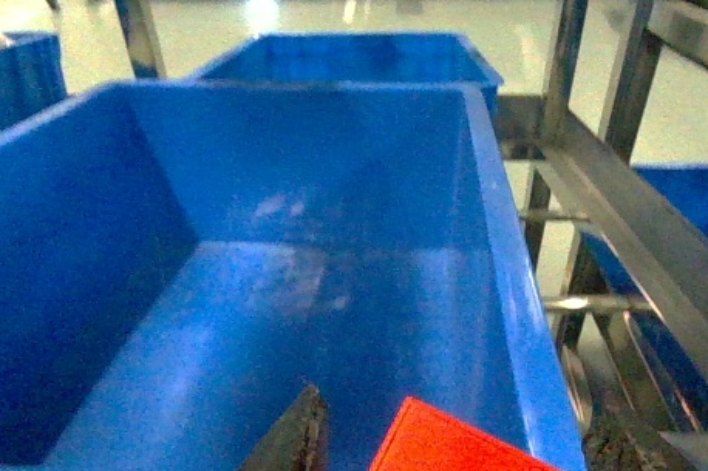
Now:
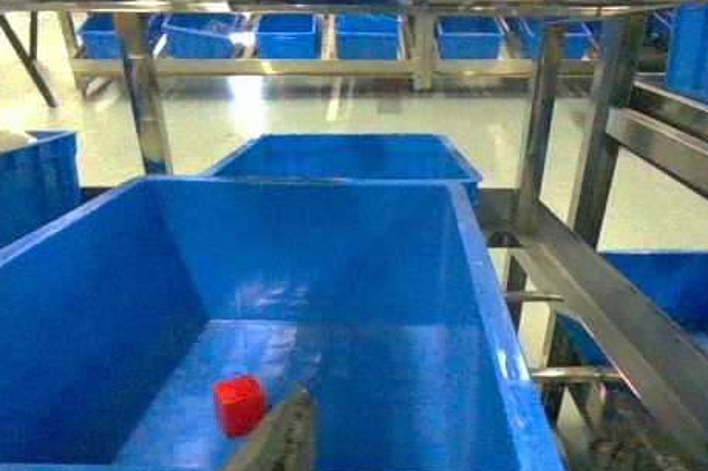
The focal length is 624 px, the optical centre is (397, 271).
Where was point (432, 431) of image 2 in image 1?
[437, 371]
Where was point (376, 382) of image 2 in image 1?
[378, 313]
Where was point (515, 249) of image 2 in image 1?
[539, 162]
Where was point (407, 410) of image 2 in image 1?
[410, 345]
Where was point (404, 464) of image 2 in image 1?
hidden
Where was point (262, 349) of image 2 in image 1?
[254, 276]
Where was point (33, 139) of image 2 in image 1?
[9, 42]
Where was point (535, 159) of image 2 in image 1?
[565, 63]
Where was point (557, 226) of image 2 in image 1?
[587, 137]
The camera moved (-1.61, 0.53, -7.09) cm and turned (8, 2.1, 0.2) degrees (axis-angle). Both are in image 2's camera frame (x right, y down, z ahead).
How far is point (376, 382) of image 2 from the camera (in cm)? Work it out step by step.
In image 1: (378, 313)
Lens distortion: small
Without the rotation = (378, 313) rotated by (-8, -2.1, -0.2) degrees = (355, 402)
Disparity in x = 355 - 376 = -21 px
Pixels from centre = 355 - 397 = -42 px
Depth = (focal length · move right - pixels from centre · move ahead) / disparity = (624 · (-1.61) - (-42) · (-7.09)) / (-21) = (-1004.64 - 297.78) / (-21) = -1302.42 / (-21) = 62.0 cm
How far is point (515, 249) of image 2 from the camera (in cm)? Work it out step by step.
In image 1: (539, 162)
Lens distortion: small
Without the rotation = (539, 162) rotated by (-8, -2.1, -0.2) degrees = (513, 250)
Disparity in x = 513 - 515 = -2 px, too small to triangulate
Depth ≈ 110.4 cm
